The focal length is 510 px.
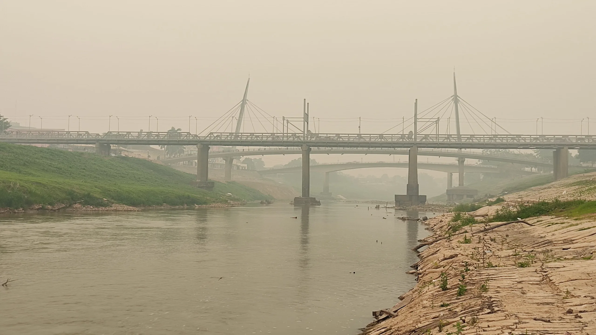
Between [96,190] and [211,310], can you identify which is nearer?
[211,310]

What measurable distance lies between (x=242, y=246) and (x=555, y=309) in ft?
82.0

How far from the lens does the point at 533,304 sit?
1199 centimetres

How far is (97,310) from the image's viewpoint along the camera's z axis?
53.8 feet

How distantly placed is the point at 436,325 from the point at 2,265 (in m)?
20.7

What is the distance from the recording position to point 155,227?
46094mm

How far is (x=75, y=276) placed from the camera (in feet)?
72.2

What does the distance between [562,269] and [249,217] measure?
51.8 meters

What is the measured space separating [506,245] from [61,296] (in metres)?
19.3

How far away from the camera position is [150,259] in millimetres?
27266

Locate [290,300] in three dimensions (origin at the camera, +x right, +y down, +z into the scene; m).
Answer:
(-0.25, 4.77, 18.41)

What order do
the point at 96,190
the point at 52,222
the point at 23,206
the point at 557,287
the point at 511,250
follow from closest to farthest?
1. the point at 557,287
2. the point at 511,250
3. the point at 52,222
4. the point at 23,206
5. the point at 96,190

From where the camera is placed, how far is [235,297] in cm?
1861

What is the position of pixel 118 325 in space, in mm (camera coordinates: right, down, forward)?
(-5169, 4545, 14781)

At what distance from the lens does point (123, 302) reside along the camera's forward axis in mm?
17516

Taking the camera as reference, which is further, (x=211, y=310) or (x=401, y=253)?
(x=401, y=253)

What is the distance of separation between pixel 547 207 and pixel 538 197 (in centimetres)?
3117

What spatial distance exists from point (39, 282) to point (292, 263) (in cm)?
1199

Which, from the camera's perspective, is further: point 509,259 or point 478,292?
point 509,259

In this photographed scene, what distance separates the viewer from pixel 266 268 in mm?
25312

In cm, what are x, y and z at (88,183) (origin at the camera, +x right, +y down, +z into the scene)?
(-3124, 238, 7644)

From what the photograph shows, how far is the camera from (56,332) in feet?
46.1

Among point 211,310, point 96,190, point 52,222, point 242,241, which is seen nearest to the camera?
point 211,310
